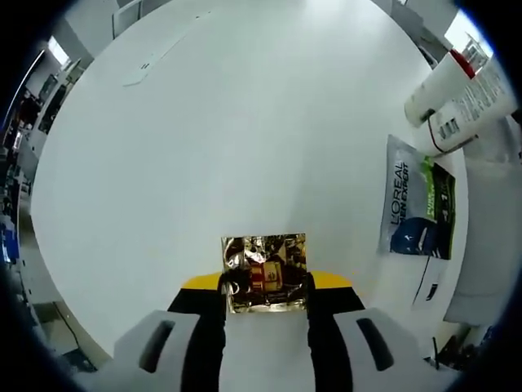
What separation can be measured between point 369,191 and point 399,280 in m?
0.097

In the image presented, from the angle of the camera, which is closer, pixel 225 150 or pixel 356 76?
pixel 225 150

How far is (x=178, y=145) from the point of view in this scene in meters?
0.139

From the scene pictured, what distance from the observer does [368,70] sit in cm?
16.2

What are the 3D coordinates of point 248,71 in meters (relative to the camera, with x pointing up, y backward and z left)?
(0.138, -0.156, 0.019)

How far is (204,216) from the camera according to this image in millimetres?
128

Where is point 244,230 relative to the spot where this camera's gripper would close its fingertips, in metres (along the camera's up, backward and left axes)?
(0.025, -0.001, 0.013)

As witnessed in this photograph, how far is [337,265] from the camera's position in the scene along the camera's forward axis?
0.120 m

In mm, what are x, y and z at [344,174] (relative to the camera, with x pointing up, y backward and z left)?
(18, -133, -67)

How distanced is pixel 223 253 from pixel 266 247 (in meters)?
0.032

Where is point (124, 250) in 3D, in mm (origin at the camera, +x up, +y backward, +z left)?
(-54, -121, 138)

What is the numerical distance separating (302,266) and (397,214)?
0.103 meters

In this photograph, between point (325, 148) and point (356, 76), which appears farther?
point (356, 76)

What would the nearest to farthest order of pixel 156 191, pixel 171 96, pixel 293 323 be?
pixel 293 323, pixel 156 191, pixel 171 96

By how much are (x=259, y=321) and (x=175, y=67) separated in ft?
1.002

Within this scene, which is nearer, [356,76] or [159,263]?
[159,263]

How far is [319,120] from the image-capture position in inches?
5.62

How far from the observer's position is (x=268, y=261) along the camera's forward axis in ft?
0.375

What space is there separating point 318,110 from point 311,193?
0.082m

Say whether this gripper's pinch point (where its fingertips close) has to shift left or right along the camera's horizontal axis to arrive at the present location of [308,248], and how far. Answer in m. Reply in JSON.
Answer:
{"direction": "right", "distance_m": 0.035}

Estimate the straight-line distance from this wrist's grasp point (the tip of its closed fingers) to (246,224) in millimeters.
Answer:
31

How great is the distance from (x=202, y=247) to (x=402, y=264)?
184mm

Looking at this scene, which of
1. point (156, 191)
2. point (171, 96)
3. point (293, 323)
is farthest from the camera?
point (171, 96)

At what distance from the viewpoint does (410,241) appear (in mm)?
119

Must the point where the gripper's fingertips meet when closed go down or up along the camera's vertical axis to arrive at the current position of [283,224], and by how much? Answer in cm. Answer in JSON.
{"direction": "up", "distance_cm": 2.9}

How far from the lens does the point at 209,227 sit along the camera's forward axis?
0.126 metres

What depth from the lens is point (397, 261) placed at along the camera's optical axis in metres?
0.119
